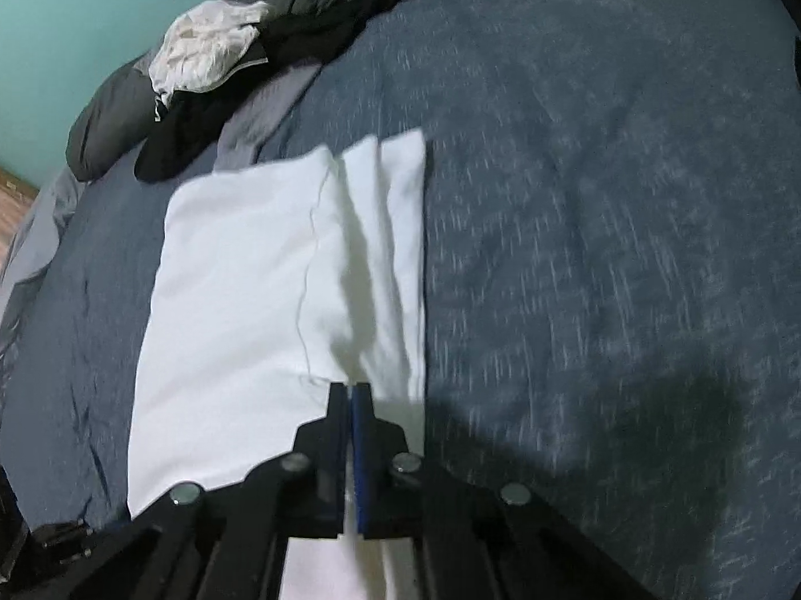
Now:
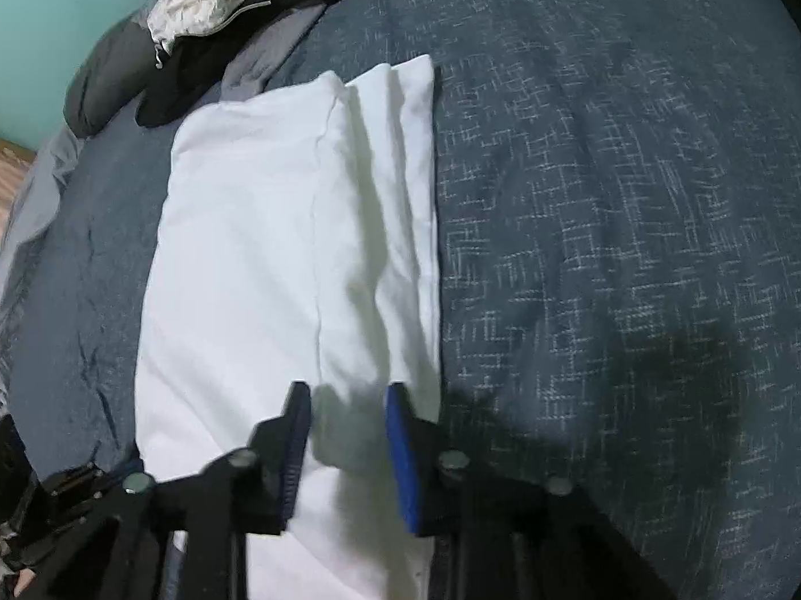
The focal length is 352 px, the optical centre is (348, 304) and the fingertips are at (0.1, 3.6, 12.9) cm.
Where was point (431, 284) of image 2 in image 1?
[417, 381]
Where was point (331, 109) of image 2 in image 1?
[323, 181]
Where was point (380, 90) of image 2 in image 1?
[370, 168]
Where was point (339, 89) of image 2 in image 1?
[331, 162]
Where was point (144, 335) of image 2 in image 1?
[137, 398]
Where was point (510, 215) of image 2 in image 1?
[499, 308]
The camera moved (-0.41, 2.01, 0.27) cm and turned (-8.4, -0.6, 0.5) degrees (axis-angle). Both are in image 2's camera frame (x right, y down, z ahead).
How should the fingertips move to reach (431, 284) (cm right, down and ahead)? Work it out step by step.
Match in image 1: (417, 381)
Lens distortion: small
Corrected for the turn = (417, 381) rotated by (8.4, 0.6, -0.5) degrees = (420, 328)
Shift in y = 328 − 284 = 44 px
Pixels from centre = 328 − 304 = 24 px
Depth = (focal length × move down − pixels from centre × move ahead) ÷ shift = (352 × 2.01 − 24 × 0.27) ÷ 44 = (707.52 − 6.48) ÷ 44 = 701.04 ÷ 44 = 15.9 cm
Right of the camera = (x − centre x) × depth ÷ focal length = (431 − 348) × 15.9 ÷ 352 = 3.7 cm
Down from the camera = (y − centre y) × depth ÷ focal length = (284 − 304) × 15.9 ÷ 352 = -0.9 cm
From the fingertips = (right, down, depth) − fingertips = (3.7, -0.9, 15.9) − (0.1, 3.6, 12.9) = (3.6, -4.5, 3.0) cm
Between the fingers? no
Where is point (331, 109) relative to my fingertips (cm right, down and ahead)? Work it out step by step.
Match in image 1: (323, 181)
Lens distortion: too large to triangulate
Estimated depth ≈ 18.0 cm
Right of the camera ≈ -1.0 cm
Down from the camera ≈ -11.2 cm
From the fingertips = (right, down, depth) − fingertips = (-1.0, -11.2, 18.0) − (0.1, 3.6, 12.9) = (-1.1, -14.8, 5.1) cm
Between the fingers? no
